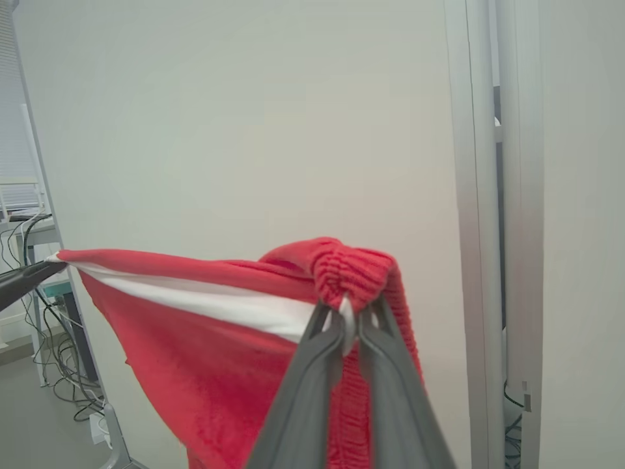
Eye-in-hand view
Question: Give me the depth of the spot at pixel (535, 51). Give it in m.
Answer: 0.238 meters or so.

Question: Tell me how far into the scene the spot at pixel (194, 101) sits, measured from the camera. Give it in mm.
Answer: Maybe 455 millimeters.

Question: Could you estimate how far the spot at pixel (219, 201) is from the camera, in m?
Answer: Depth: 0.459 meters.

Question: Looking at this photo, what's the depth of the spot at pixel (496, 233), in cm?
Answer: About 28.0 centimeters.

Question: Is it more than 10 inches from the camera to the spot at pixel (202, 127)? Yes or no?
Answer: yes

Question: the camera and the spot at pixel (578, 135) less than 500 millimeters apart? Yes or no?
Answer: yes

